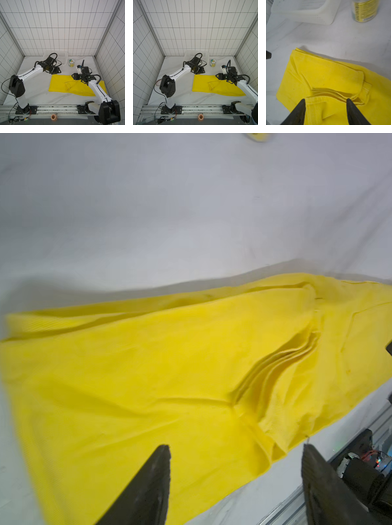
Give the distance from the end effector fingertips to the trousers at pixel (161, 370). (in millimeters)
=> 139
